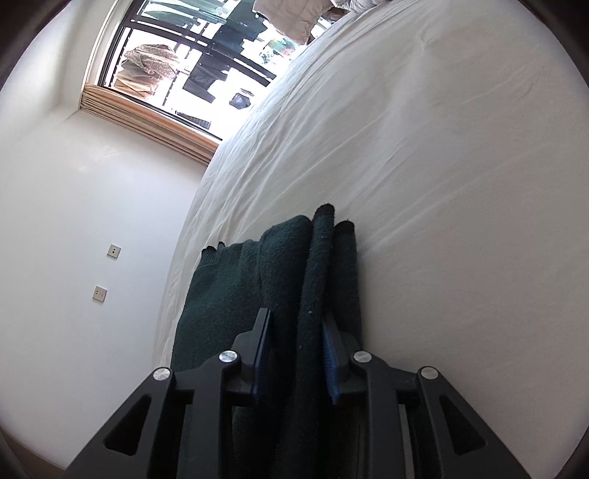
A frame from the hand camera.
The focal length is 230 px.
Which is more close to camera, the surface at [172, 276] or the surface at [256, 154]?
surface at [256, 154]

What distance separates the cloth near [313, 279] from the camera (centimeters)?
12.0

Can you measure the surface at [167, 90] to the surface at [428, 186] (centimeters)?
346.1

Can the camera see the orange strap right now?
No.

